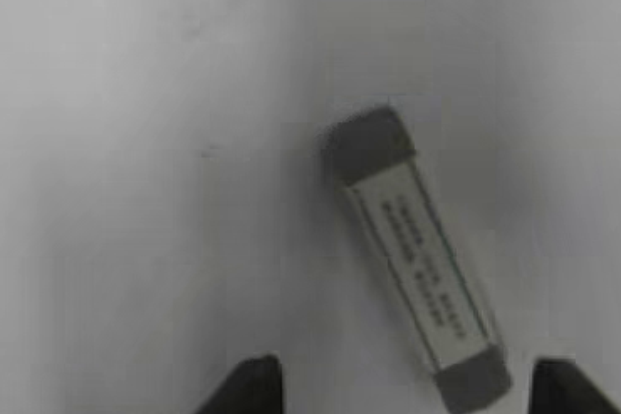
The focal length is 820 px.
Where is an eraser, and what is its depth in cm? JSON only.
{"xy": [371, 155], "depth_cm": 15.6}
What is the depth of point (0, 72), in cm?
14.7
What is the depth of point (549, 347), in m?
0.183
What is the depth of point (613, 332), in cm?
18.5
